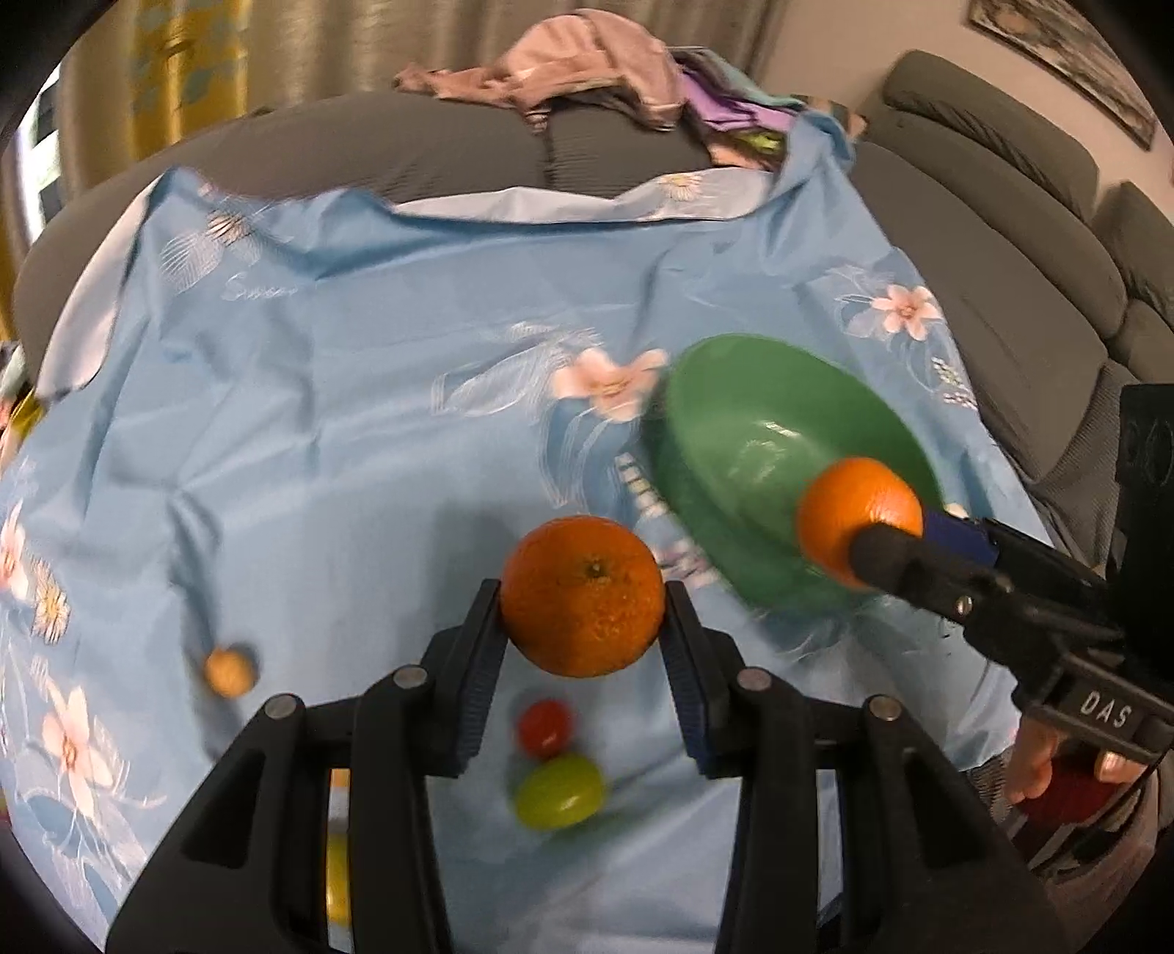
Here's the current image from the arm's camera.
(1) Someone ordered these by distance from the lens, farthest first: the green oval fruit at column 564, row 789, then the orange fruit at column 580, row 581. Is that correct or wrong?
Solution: correct
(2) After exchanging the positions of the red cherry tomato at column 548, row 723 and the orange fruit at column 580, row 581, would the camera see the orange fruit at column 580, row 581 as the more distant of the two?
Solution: yes
